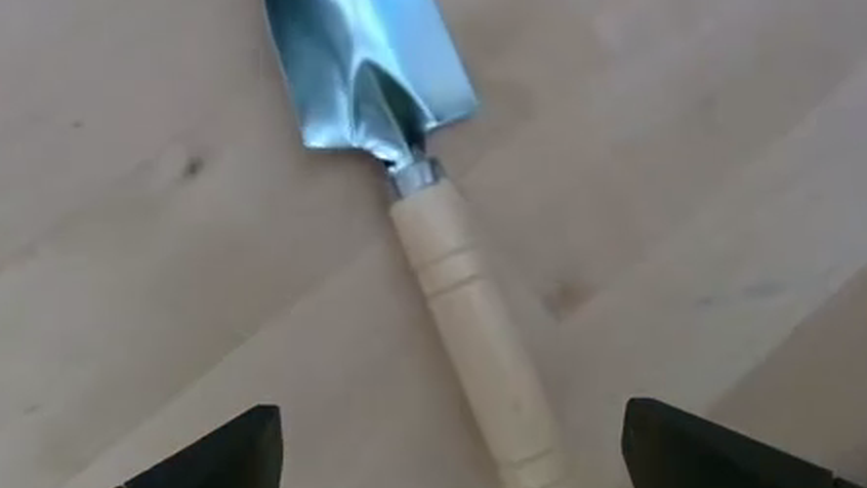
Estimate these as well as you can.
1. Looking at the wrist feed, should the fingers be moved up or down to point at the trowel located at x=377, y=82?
up
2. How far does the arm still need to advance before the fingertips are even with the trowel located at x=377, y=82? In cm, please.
6.0 cm
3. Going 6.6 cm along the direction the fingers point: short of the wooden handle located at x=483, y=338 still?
no
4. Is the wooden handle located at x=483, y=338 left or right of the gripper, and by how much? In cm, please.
1.3 cm to the right
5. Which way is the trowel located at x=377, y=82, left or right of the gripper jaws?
left
